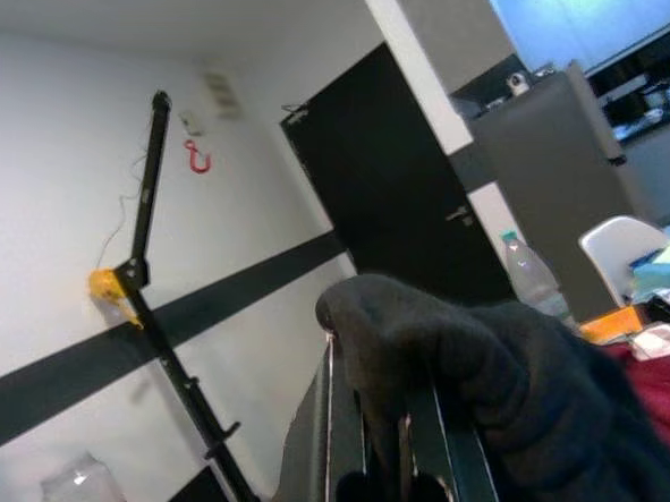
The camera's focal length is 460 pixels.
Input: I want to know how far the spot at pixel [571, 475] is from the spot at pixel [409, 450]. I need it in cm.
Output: My estimate is 3 cm.
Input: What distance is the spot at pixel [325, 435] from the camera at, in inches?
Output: 3 in, roughly.
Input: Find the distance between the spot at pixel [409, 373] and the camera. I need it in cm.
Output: I'd estimate 8 cm.
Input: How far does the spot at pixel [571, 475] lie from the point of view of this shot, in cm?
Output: It's about 7 cm away.
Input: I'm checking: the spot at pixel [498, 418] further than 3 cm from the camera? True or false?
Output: true
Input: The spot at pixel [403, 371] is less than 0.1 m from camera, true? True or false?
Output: true
